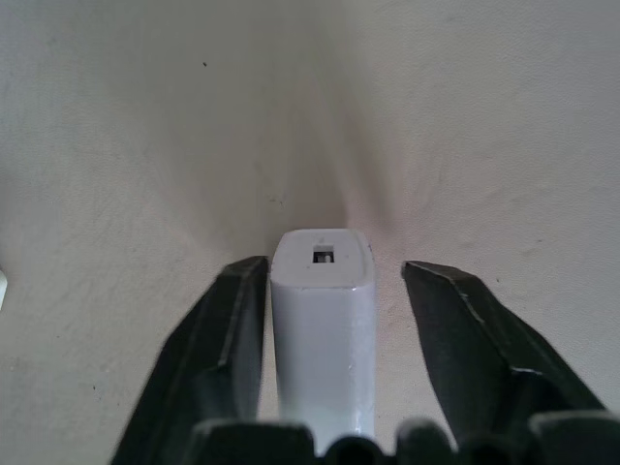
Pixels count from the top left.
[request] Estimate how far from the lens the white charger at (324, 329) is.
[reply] Roughly 8.4cm
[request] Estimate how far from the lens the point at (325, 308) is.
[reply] Roughly 8.3cm
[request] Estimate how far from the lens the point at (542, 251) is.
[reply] Roughly 11.3cm
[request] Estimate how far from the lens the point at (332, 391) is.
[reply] Roughly 8.8cm
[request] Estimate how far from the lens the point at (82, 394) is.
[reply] Roughly 13.2cm
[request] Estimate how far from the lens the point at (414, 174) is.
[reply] Roughly 10.6cm
